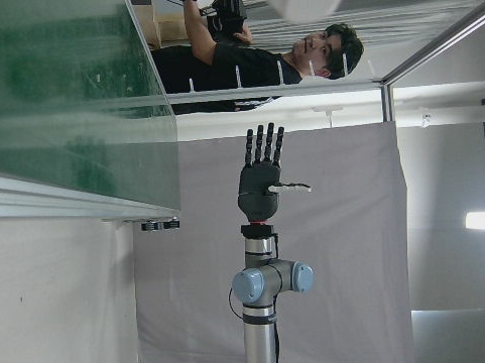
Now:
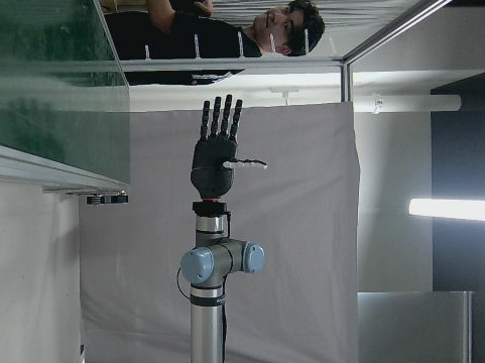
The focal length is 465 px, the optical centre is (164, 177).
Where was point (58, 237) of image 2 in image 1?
[116, 262]
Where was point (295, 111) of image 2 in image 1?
[338, 133]
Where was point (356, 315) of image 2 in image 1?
[411, 333]
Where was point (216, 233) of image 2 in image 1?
[265, 254]
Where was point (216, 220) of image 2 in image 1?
[264, 242]
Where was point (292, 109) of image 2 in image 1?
[334, 131]
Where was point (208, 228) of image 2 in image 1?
[257, 250]
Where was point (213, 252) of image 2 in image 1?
[263, 273]
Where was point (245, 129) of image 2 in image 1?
[288, 153]
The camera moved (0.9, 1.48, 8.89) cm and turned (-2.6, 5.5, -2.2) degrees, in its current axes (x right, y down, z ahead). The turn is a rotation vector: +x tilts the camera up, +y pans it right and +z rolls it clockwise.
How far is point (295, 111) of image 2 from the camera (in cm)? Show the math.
Same point in image 1: (338, 133)
Lens distortion: small
With the camera's turn undone = (338, 133) rotated by (2.6, -5.5, 2.2) degrees = (291, 119)
Shift in y = 119 - 111 = 8 px, too small to triangulate
Estimated depth ≈ 160.0 cm
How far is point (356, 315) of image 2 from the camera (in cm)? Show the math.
Same point in image 1: (411, 333)
Lens distortion: small
With the camera's turn undone = (411, 333) rotated by (2.6, -5.5, 2.2) degrees = (348, 312)
Shift in x = 348 - 356 = -8 px, too small to triangulate
Estimated depth ≈ 157.7 cm
